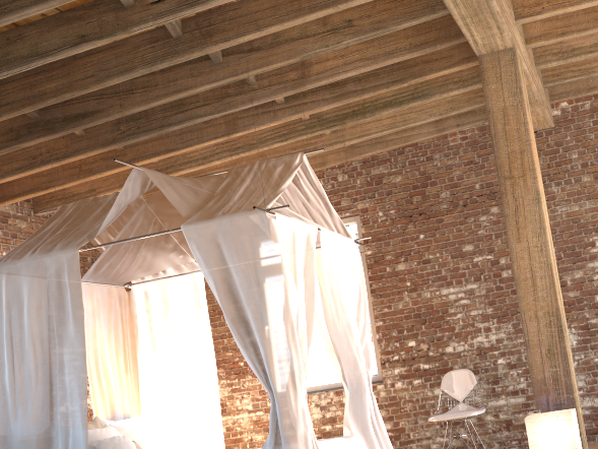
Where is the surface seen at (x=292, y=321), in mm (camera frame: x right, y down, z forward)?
(-33, 639, 5923)

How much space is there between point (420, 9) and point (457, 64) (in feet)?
3.85

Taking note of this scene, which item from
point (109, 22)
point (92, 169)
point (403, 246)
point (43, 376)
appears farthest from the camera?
point (403, 246)

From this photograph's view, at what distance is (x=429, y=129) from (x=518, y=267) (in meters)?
3.34

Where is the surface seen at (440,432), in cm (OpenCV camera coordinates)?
(143, 210, 889)

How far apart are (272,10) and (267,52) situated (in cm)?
66

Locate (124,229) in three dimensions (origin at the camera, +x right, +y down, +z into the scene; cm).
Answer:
(-142, 4, 763)

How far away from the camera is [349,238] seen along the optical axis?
301 inches

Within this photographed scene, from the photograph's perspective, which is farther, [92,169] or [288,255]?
[92,169]

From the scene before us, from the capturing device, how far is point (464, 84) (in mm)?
7986

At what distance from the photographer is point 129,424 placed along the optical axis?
792 cm

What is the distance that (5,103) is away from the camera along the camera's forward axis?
6.87 metres

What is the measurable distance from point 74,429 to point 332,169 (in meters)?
4.36

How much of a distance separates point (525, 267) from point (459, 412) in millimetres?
2515

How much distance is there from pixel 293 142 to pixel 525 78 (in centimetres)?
279

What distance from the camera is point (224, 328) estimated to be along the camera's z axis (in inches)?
391

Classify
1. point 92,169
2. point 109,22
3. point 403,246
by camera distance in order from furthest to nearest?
point 403,246, point 92,169, point 109,22

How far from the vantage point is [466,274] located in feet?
29.5

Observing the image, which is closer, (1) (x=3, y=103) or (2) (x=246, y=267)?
(2) (x=246, y=267)

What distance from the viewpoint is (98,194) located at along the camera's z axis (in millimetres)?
9297

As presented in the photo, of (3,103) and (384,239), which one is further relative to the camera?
(384,239)

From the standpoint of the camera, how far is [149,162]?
8500 millimetres

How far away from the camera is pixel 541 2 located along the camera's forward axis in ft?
21.7
